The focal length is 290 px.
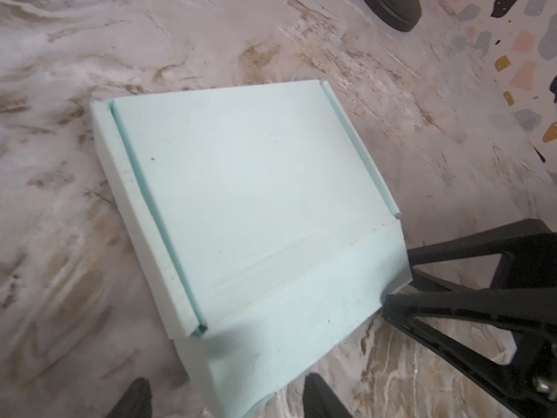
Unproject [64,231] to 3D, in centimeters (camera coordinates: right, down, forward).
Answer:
(-10.3, 1.0, 12.3)

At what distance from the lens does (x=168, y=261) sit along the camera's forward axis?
108 millimetres

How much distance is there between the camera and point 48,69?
148 millimetres

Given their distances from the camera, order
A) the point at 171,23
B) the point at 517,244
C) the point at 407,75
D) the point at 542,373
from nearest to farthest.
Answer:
the point at 542,373 < the point at 517,244 < the point at 171,23 < the point at 407,75

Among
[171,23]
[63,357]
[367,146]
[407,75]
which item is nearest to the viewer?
[63,357]

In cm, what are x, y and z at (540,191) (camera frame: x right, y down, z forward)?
(36.1, -2.1, 48.8)

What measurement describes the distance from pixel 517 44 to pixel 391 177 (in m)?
0.502

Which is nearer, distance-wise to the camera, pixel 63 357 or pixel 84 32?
pixel 63 357

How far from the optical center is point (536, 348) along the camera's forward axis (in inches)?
5.96

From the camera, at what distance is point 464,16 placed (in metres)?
0.663

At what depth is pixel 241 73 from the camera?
23.5cm

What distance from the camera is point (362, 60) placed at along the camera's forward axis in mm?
351

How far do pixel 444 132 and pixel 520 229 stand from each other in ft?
0.750

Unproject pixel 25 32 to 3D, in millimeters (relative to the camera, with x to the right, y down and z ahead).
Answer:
(-144, -95, 148)

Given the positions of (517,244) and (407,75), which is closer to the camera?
(517,244)

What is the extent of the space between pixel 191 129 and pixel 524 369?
19.1cm

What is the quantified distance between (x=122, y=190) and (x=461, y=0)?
77.4 cm

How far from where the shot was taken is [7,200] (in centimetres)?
11.4

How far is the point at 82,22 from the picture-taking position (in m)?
0.171

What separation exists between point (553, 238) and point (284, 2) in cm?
28.1

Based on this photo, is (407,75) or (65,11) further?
(407,75)

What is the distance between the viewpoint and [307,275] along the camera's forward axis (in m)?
0.144

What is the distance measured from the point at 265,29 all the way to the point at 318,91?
10.9 centimetres
